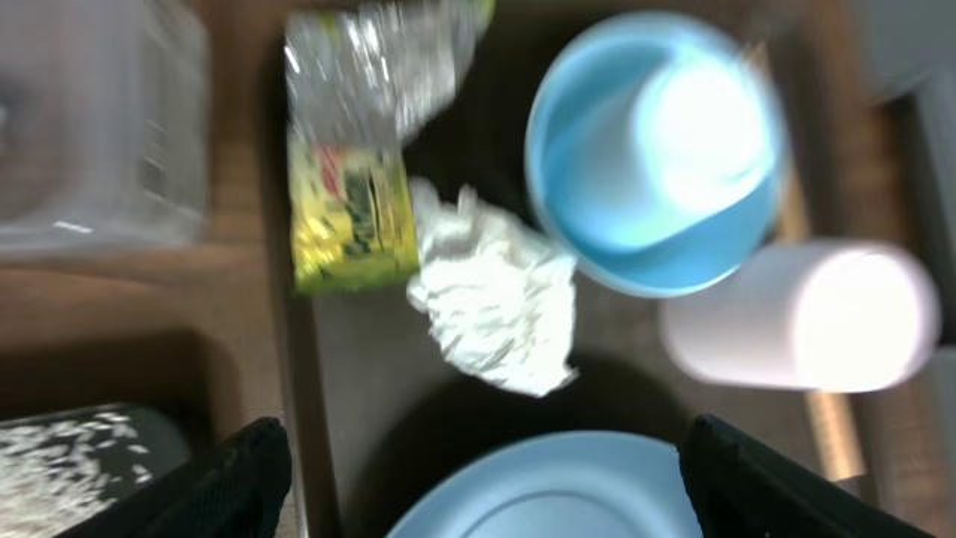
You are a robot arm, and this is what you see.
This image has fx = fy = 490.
Are the parallel jaws to the right of the light-blue bowl at pixel (x=616, y=53)? -> no
Measured from the gripper's fingertips, which is closer: the yellow-green wrapper at pixel (x=353, y=218) or the white tissue at pixel (x=493, y=286)? -> the white tissue
On screen, must the light-blue bowl at pixel (x=616, y=53) move down or up to reach the yellow-green wrapper at pixel (x=353, y=218)? -> down
